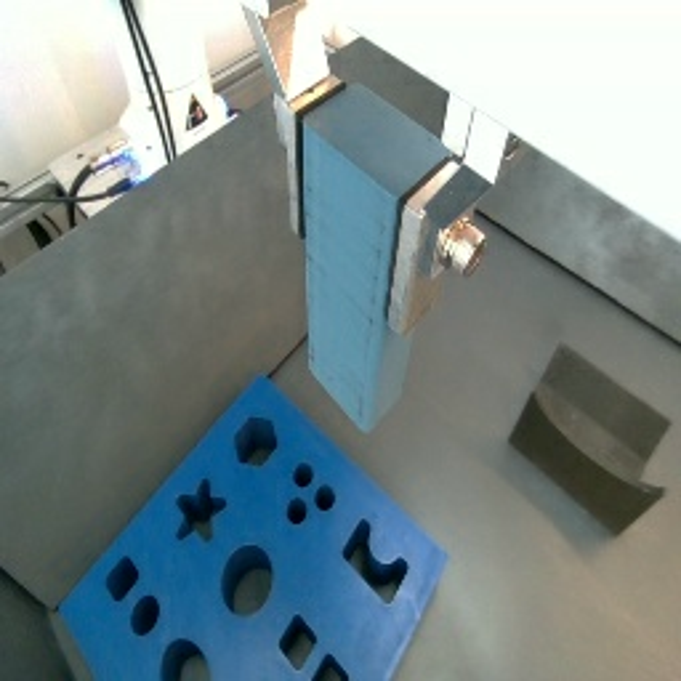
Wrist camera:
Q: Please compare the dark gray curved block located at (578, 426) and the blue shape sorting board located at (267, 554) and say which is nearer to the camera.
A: The blue shape sorting board.
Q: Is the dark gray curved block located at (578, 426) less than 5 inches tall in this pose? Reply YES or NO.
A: YES.
